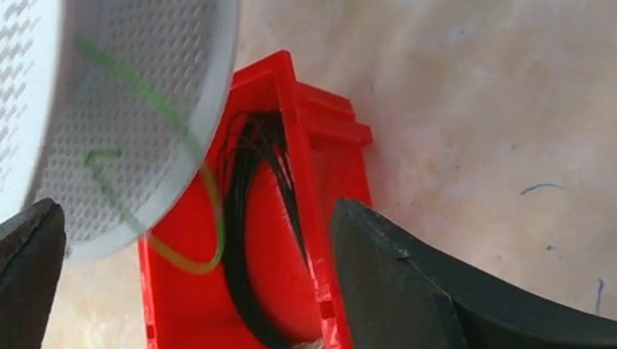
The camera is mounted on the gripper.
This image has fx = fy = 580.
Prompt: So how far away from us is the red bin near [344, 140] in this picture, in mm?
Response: It's roughly 308 mm from the lens.

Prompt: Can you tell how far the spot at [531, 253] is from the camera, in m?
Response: The spot at [531, 253] sits about 0.292 m away.

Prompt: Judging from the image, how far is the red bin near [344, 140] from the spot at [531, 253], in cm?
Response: It's about 10.1 cm.

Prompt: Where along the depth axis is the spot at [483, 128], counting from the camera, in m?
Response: That's 0.308 m.

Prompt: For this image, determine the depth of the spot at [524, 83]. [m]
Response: Roughly 0.299 m from the viewpoint.

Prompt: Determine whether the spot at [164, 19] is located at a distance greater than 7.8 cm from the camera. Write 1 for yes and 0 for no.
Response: 1

